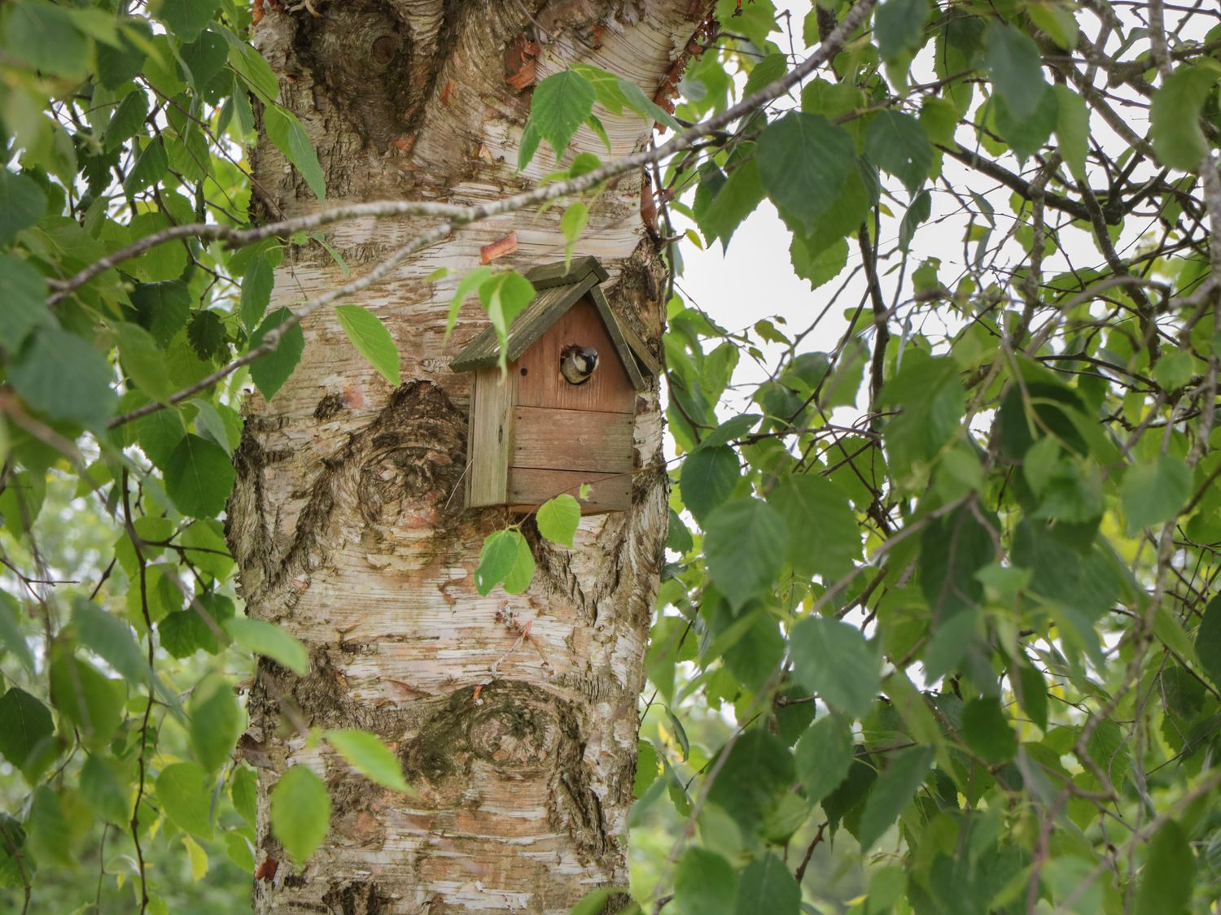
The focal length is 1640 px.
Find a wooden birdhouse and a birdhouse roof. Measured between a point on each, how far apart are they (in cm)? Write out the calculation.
Wooden birdhouse: pixel (557, 399), depth ~ 135.2 cm
Birdhouse roof: pixel (552, 310), depth ~ 132.0 cm
Offset across the image ~ 7.1 cm
Depth offset = 135.2 - 132.0 = 3.2 cm
Straight-line distance = sqrt(offset across the image**2 + depth offset**2) = sqrt(7.1**2 + 3.2**2) = 7.8 cm
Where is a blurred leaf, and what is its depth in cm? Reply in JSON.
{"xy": [744, 548], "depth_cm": 96.2}
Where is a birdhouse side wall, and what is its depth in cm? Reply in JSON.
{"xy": [490, 438], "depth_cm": 129.5}
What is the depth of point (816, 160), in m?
1.043
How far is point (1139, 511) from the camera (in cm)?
92.6
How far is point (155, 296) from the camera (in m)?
1.287
